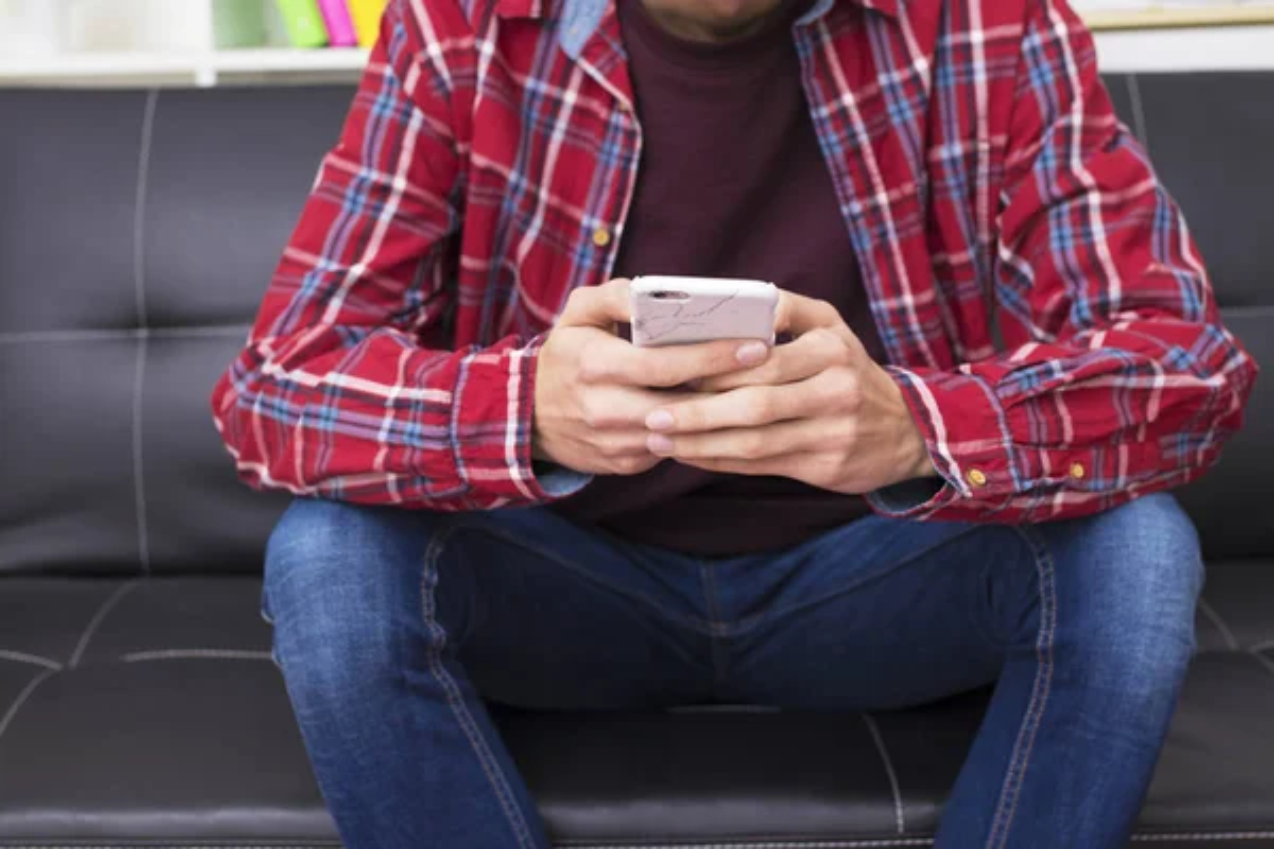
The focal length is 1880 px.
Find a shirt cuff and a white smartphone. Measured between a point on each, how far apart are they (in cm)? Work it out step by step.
Shirt cuff: pixel (504, 431), depth: about 101.9 cm
White smartphone: pixel (701, 310), depth: about 92.8 cm
Gap in the image plane: about 12.0 cm
Depth gap = 101.9 - 92.8 = 9.1 cm
Straight-line distance = sqrt(gap in the image plane^2 + depth gap^2) = sqrt(12.0^2 + 9.1^2) = 15.1 cm
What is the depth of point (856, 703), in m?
1.159
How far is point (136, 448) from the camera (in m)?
1.437
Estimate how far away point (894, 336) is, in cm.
119.8
